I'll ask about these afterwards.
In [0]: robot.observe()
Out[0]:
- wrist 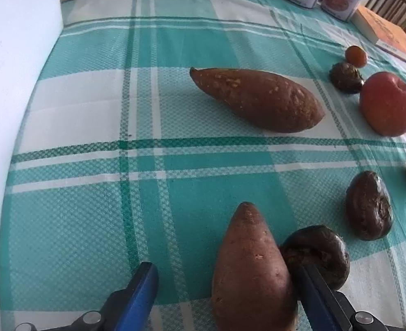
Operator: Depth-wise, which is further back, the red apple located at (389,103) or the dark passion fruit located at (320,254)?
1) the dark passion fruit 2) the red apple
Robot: 2
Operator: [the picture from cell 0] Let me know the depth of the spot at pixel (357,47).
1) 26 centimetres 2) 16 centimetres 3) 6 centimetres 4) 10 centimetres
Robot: 1
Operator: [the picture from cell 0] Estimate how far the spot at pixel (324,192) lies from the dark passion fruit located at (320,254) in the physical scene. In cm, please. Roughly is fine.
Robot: 6 centimetres
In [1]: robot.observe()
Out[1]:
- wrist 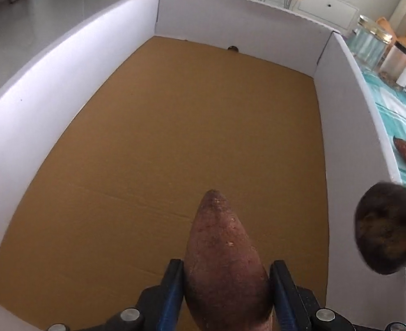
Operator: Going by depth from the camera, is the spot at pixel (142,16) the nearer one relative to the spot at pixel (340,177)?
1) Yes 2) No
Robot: 2
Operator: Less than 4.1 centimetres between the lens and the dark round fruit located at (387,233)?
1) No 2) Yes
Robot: 1
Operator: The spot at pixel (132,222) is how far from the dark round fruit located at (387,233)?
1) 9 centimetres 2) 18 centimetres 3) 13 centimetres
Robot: 2
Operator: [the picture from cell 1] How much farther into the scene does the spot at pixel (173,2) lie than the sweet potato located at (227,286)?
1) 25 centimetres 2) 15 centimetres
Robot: 1
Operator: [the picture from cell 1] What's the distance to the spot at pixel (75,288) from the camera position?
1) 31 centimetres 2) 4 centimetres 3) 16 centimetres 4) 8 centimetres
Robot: 3
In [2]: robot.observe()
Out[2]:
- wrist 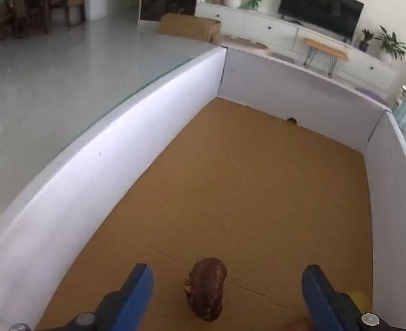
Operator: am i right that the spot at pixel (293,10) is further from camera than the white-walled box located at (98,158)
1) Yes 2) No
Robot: 1
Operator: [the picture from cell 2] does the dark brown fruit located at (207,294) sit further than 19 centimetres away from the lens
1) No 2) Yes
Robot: 1
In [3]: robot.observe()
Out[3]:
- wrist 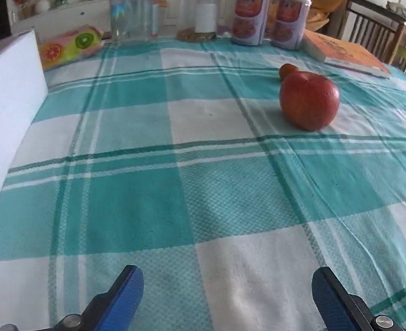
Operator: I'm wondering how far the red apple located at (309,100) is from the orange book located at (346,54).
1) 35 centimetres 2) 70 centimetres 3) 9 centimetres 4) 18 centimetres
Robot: 1
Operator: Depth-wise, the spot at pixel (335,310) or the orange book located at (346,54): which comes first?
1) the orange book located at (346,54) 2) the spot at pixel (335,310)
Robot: 2
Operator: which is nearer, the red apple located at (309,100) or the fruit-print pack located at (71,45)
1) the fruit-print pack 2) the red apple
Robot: 2
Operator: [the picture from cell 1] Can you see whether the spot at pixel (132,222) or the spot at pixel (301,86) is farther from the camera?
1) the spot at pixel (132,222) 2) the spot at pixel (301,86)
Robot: 2
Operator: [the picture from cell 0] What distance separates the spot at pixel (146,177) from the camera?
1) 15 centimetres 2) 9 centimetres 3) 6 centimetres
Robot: 1
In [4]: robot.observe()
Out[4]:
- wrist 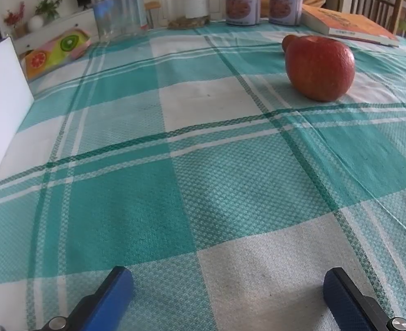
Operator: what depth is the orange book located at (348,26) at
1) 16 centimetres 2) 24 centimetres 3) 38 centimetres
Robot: 3
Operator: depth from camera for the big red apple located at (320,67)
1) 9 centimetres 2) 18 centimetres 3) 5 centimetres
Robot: 2
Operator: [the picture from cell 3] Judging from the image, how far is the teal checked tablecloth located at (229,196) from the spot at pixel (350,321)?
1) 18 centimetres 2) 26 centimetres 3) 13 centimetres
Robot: 3
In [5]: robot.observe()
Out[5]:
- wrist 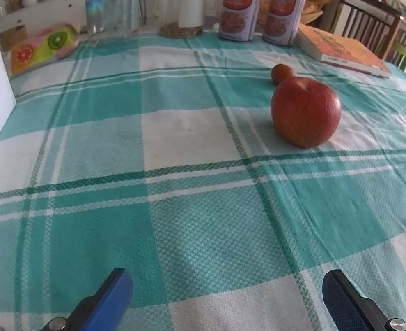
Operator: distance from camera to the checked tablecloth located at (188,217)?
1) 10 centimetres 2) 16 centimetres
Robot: 2
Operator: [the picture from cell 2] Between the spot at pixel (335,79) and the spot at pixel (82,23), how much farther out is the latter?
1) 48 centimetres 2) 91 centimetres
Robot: 2
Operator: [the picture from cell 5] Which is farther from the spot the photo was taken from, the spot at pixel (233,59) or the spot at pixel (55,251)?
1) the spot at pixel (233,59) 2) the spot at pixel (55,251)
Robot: 1
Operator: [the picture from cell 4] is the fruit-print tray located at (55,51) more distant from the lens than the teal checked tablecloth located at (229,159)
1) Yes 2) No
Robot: 1
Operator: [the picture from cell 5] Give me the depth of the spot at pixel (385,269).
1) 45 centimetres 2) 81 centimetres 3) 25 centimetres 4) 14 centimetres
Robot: 4
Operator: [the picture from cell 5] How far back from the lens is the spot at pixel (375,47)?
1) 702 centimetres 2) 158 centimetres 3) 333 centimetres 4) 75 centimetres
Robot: 2
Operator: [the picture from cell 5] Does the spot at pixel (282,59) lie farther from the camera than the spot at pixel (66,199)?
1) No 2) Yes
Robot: 2
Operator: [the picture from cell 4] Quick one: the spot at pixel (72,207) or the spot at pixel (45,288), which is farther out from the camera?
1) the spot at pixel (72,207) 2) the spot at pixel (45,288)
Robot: 1
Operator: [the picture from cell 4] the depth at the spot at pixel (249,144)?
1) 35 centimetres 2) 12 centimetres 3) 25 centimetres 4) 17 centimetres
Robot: 4
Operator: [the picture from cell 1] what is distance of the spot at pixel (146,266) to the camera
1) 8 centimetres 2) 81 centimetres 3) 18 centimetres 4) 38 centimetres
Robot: 3
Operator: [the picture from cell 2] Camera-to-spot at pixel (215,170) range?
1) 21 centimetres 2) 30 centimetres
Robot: 2
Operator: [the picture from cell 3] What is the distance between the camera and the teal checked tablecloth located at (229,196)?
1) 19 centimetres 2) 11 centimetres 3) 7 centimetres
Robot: 1
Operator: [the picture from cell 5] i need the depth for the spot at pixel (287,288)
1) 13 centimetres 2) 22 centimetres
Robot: 1
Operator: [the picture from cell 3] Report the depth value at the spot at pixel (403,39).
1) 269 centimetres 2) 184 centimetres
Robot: 2
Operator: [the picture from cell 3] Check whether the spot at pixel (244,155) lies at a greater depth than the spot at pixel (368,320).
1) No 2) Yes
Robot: 2
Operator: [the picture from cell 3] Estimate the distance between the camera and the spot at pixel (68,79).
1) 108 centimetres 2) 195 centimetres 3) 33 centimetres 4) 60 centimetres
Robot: 3
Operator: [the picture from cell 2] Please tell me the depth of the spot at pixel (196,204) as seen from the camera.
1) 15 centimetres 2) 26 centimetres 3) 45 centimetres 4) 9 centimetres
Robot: 2
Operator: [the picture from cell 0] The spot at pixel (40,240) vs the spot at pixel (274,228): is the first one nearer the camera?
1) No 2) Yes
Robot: 2
